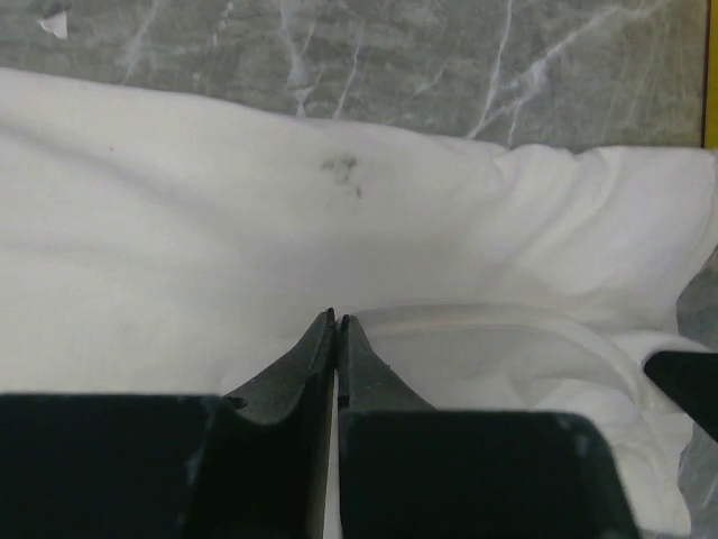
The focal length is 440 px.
Which is more close to camera, point 178,276 or point 553,354?
=> point 178,276
Which of point 200,229 or point 578,165 is the shorter distance from the camera?
=> point 200,229
Which has the lower depth value, point 140,265 or point 611,53?
=> point 140,265
How far is point 238,25 from me, looking through this camera? Report lengths in millimetres. Digits only.
=> 189
Estimate, in the real 3D scene, the distance from point 200,229 to point 238,25. Report lengths in millimetres. Digits only.
=> 90
From point 178,276, how far is point 578,165? Report lengths in millimetres. Digits only.
=> 214
